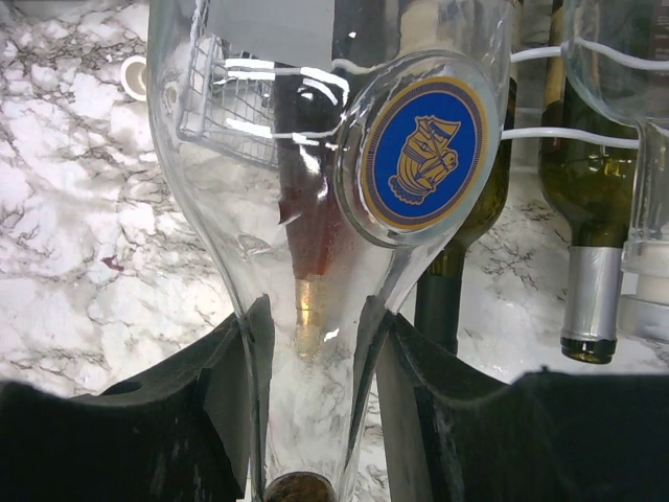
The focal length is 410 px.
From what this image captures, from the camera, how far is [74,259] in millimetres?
409

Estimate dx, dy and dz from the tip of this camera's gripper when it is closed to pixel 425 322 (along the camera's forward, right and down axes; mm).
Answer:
(110, 61, 24)

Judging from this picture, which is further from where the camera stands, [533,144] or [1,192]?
[1,192]

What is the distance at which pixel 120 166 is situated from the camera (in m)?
0.391

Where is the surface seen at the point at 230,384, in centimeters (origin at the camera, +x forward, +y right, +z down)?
(8.6, -2.3, 2.7)

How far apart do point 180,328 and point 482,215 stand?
282 mm

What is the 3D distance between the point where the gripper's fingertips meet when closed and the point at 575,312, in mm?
175

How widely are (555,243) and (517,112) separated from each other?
0.096m

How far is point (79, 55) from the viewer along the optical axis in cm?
40.3

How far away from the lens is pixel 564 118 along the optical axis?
0.226 meters

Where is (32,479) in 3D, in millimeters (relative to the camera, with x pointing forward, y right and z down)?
(36, -27, 20)

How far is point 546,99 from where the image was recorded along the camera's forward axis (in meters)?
0.241

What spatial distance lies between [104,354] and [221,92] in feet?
1.337

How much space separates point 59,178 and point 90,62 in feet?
0.393

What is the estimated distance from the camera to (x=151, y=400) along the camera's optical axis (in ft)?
0.204

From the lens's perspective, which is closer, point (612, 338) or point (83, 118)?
point (612, 338)

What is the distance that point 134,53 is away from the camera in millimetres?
385

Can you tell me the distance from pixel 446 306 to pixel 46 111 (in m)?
0.439

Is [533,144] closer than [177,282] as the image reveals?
Yes

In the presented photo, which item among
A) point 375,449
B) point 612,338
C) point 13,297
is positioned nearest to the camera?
point 612,338

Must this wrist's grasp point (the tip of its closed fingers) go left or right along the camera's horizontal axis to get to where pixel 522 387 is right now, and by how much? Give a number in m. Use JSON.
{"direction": "right", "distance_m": 0.021}

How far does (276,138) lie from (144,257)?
35.3 centimetres

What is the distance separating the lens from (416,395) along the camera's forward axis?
0.209 feet

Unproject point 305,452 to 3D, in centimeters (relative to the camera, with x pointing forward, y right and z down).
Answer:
(11.7, -0.9, 5.7)

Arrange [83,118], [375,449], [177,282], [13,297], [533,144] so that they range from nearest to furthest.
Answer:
[533,144] → [375,449] → [177,282] → [83,118] → [13,297]

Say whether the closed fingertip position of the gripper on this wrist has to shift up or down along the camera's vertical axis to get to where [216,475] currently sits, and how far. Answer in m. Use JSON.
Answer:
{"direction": "down", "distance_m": 0.021}

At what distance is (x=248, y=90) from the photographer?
74mm
